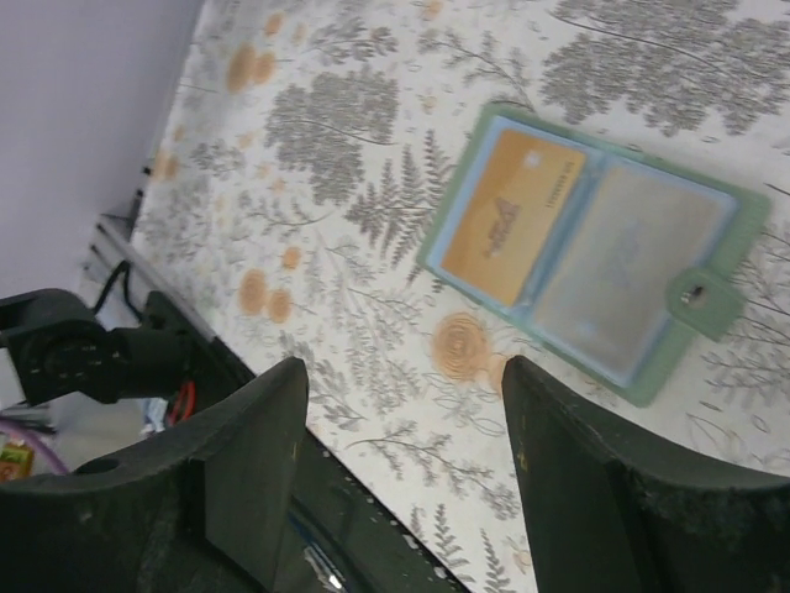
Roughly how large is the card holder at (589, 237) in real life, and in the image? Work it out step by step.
True span ≈ 16.6 cm
Opposite edges: (446, 192), (737, 316)
Span in pixels = √((737 − 446)² + (316 − 192)²) = 316 px
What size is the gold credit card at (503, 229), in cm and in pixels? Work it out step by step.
True span ≈ 8.5 cm
Opposite edges: (476, 287), (546, 140)
Span in pixels = √((546 − 476)² + (287 − 140)²) = 163 px
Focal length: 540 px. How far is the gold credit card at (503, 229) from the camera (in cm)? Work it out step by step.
Depth = focal length × true span / span in pixels = 540 × 8.5 / 163 = 28.2 cm
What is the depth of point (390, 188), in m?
0.359
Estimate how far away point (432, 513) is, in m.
0.311
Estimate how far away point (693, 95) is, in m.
0.243
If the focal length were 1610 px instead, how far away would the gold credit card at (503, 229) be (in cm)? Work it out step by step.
Depth = focal length × true span / span in pixels = 1610 × 8.5 / 163 = 84.0 cm
